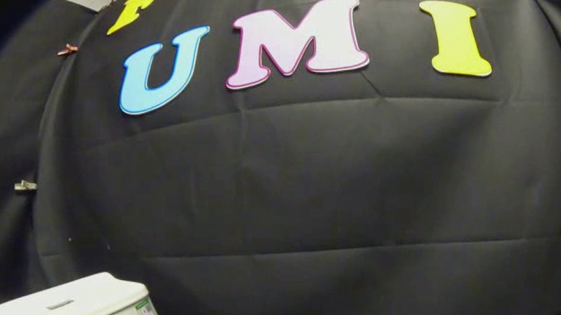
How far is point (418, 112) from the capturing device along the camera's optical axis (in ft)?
2.05

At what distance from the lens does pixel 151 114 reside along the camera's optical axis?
82.5cm

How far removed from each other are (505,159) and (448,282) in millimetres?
371

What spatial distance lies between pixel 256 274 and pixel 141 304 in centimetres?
29.5

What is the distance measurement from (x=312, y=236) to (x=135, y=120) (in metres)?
0.67

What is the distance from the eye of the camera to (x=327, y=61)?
70.4 centimetres

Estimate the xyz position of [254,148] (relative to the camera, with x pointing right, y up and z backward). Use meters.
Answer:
(-0.063, 0.026, -0.710)

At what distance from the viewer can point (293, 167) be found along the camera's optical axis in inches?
26.55

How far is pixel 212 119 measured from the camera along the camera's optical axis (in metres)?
0.76

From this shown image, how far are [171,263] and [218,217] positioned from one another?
0.21 m

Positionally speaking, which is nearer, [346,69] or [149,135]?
[346,69]

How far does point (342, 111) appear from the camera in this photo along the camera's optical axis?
0.67m

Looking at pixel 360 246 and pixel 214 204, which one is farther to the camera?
pixel 214 204

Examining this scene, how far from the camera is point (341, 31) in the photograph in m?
0.71

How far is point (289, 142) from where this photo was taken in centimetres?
68.9

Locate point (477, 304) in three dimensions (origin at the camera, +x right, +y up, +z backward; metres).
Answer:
(0.455, -0.389, -0.493)

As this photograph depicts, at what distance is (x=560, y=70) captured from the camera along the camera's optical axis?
0.53m

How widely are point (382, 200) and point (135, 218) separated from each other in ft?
2.22

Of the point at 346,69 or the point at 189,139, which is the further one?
the point at 189,139

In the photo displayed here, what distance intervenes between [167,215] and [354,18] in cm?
76.3

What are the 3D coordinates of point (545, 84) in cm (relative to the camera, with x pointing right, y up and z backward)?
(66.3, 29.3, -54.4)
